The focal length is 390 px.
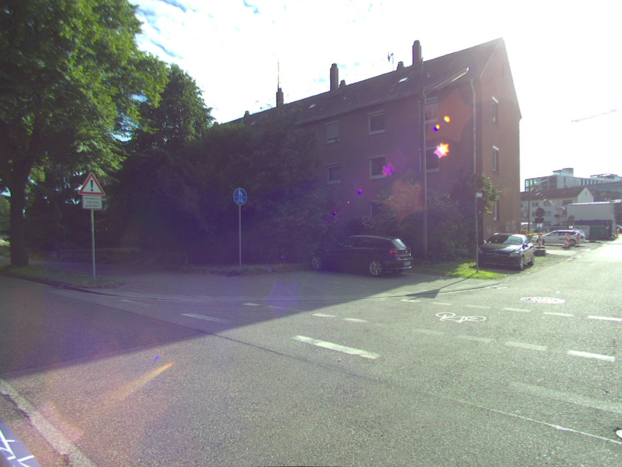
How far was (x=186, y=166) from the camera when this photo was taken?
59.5ft

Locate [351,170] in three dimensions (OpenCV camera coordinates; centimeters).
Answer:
(265, -406, 2577)

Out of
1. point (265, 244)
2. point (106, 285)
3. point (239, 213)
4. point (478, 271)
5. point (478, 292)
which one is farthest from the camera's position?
point (265, 244)

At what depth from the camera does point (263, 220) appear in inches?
654

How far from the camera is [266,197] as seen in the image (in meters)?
19.7

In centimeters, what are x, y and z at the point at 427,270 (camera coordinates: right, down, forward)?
(450, 140, 1518)

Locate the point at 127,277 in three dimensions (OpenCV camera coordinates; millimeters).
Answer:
(-6831, 1582, 14273)

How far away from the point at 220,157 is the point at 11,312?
1224 cm

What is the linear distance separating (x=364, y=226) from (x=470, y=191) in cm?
535

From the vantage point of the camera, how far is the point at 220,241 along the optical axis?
17.0 metres

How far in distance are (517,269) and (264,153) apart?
11.8 metres

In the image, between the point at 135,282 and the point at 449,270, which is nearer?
the point at 135,282

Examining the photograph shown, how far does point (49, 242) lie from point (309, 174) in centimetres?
3435

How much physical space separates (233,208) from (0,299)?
27.9 feet

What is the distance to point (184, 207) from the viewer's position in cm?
1601

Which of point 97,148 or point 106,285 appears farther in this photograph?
point 97,148

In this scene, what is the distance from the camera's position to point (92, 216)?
43.9 metres

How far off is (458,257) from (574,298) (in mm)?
8766

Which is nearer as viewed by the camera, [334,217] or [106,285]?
[106,285]

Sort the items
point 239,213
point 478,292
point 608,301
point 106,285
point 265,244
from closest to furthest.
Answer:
1. point 608,301
2. point 478,292
3. point 106,285
4. point 239,213
5. point 265,244

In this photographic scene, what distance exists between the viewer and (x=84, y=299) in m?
9.79

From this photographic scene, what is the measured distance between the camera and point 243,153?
62.5ft

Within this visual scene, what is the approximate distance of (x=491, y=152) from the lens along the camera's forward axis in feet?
72.4
